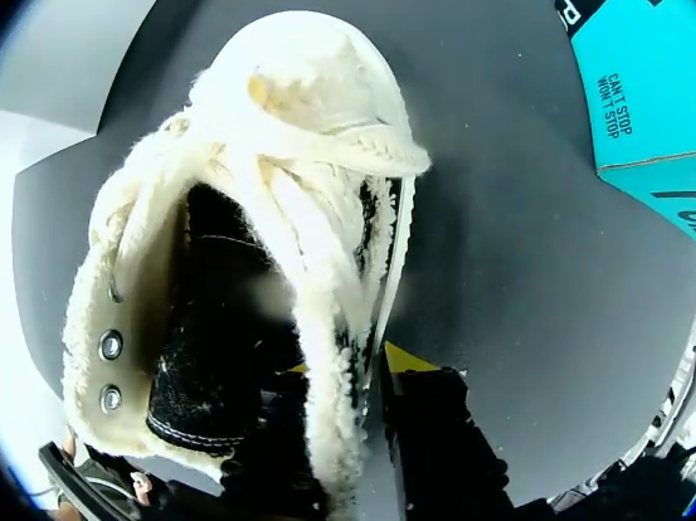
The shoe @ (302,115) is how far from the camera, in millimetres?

The depth is 61 mm.

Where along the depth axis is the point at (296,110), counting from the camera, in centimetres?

Roughly 6.0 cm from the viewpoint.

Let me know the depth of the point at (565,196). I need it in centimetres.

The camera is 11.7 cm from the point at (565,196).

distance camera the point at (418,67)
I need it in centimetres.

I'd say 11.3 cm.

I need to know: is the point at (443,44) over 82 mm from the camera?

Yes.

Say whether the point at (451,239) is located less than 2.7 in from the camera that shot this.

No.

